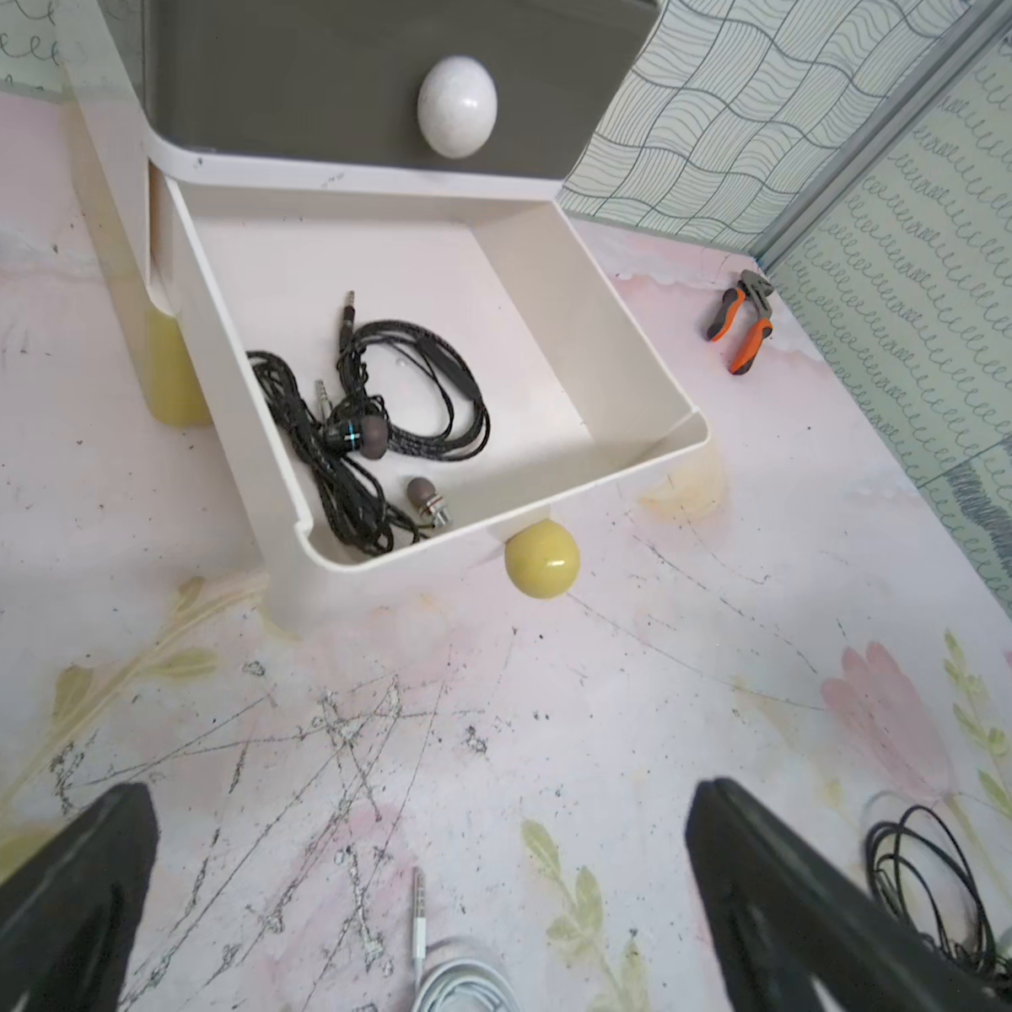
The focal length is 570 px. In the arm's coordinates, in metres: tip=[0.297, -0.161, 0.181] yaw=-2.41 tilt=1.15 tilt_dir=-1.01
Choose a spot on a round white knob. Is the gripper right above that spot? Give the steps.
Round white knob: at (458, 103)
Going straight down, the gripper lands at: (277, 892)
Offset right in the image ≈ 0.005 m
Offset up in the image ≈ 0.201 m
Image right, in the arm's axes = (cos(yaw), sin(yaw)) = (cos(-2.41), sin(-2.41)) = (-0.744, -0.668)
Image up, in the arm's axes = (-sin(yaw), cos(yaw)) = (0.668, -0.744)
Move = offset right × image right + offset up × image up = 0.005 × (-0.744, -0.668) + 0.201 × (0.668, -0.744) = (0.131, -0.153) m
Goal = tip + move = (0.297, -0.161) + (0.131, -0.153) = (0.428, -0.314) m
Distance to move = √(0.131² + (-0.153)²) = 0.201 m
Lined up (within 0.02 m)? 0.201 ≥ 0.02, so no
